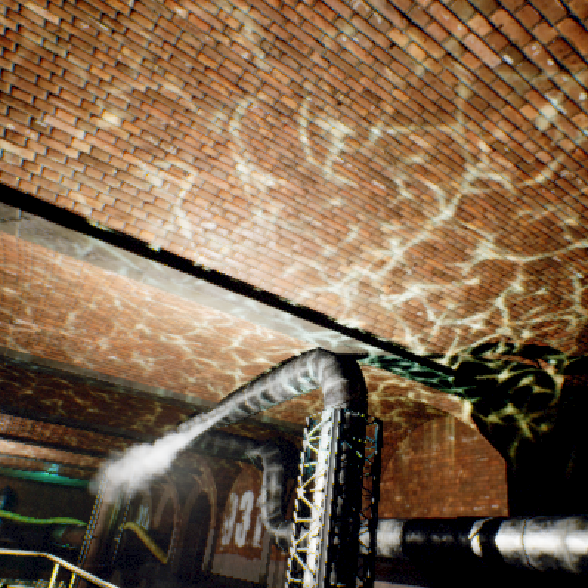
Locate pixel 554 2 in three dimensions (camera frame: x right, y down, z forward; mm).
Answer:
(1485, -1635, 2732)

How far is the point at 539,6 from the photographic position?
2779 mm

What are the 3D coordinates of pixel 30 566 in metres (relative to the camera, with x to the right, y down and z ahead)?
(-16.21, 16.98, 29.29)

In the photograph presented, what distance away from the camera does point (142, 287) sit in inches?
256

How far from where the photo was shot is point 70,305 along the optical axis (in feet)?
25.3

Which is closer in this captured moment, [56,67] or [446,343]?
[56,67]

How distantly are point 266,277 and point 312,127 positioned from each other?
202 centimetres

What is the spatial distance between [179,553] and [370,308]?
817 inches

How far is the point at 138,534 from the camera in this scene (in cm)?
2521

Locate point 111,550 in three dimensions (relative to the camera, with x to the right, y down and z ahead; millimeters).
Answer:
(-7414, 10557, 19131)

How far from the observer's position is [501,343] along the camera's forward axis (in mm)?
6506

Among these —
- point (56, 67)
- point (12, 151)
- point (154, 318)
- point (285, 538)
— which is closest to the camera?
point (56, 67)

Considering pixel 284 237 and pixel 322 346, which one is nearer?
pixel 284 237

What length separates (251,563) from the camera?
1542 cm

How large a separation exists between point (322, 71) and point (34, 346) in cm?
748

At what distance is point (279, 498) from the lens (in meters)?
10.6

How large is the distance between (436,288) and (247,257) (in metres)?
2.29

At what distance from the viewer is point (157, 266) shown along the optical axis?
5373mm

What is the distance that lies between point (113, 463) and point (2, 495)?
16907 mm

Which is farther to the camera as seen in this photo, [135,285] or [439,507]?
[439,507]

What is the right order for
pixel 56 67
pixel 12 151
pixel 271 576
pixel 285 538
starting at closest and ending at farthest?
pixel 56 67
pixel 12 151
pixel 285 538
pixel 271 576

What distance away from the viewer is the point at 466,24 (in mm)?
3015

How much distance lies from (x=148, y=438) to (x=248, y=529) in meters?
5.55
